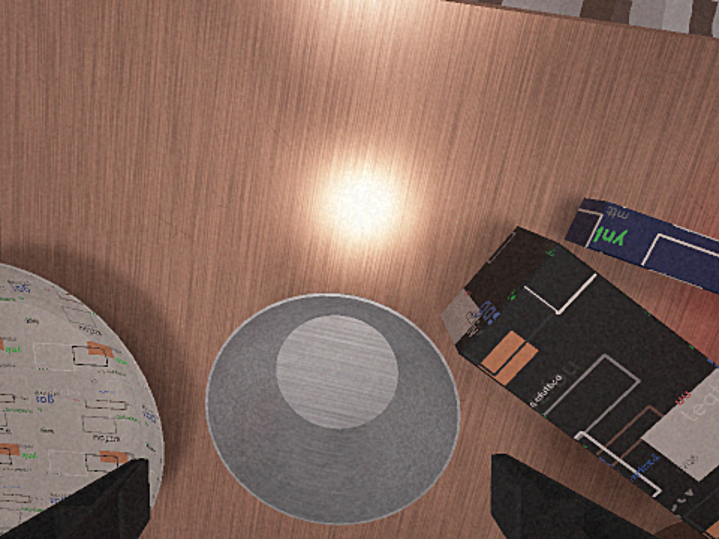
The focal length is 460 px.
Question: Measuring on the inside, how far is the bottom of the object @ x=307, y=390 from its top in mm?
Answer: 36

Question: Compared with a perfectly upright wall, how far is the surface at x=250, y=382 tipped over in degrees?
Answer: 33

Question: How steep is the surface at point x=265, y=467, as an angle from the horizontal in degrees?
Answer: 65

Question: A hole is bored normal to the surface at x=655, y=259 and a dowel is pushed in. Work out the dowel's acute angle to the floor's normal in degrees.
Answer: 1

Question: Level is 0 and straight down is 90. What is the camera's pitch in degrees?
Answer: 77

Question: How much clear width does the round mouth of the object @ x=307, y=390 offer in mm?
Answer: 93

